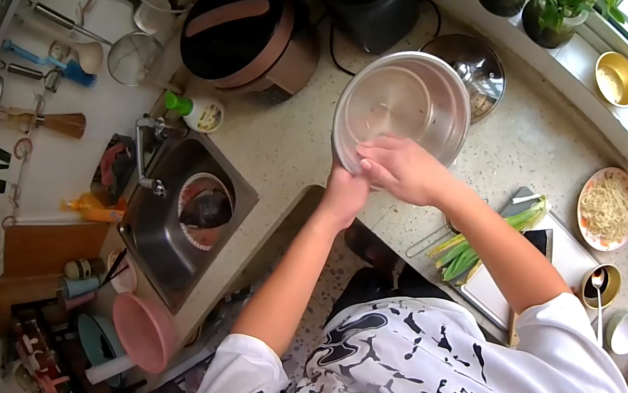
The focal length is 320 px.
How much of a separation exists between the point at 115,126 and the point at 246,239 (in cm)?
53.2

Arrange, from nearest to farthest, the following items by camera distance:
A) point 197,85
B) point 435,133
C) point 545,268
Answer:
point 545,268 → point 435,133 → point 197,85

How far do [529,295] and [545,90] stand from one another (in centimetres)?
49.2

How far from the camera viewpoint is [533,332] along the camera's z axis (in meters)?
0.308

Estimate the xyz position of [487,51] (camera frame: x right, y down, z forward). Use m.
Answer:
(0.389, -0.327, 0.601)

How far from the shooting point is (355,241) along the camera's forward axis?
158.1 centimetres

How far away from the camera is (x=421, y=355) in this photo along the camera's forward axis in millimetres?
342

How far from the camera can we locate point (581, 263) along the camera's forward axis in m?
0.564

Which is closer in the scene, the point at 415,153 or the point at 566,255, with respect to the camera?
the point at 415,153

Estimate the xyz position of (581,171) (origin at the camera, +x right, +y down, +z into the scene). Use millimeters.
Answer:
(635, -42, 574)

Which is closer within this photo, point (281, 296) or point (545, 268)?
point (545, 268)

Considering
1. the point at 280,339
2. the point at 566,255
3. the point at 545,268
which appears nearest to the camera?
the point at 545,268

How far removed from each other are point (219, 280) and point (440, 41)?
0.881m

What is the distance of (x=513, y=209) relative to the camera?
0.616m

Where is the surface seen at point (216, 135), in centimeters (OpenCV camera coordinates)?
(-29.4, -17.5, 92.2)

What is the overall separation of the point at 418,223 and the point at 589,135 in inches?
18.58

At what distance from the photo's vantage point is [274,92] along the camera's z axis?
0.727 meters

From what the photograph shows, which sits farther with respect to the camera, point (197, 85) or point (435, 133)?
point (197, 85)

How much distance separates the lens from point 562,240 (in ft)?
1.926

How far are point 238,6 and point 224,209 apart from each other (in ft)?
2.118

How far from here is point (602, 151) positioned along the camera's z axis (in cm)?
53.1

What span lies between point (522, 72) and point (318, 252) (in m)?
0.600

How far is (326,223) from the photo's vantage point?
0.461 m
